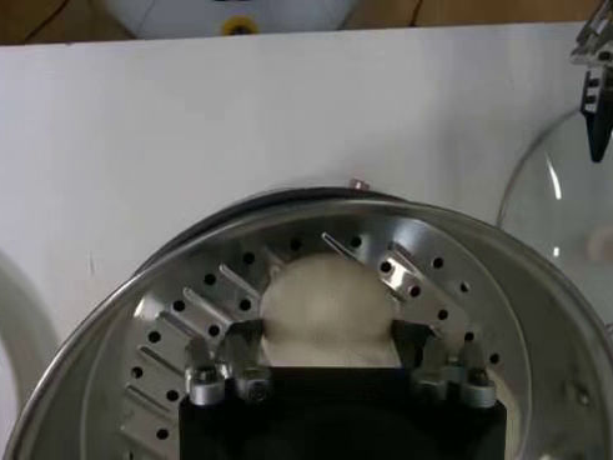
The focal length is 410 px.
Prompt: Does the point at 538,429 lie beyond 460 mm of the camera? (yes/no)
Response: no

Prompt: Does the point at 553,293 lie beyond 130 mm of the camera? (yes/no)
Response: yes

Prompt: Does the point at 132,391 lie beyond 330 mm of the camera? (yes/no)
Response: no

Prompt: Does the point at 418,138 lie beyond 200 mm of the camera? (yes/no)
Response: yes

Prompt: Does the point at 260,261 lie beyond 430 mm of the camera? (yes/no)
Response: no

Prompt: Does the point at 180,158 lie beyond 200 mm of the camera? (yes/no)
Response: yes

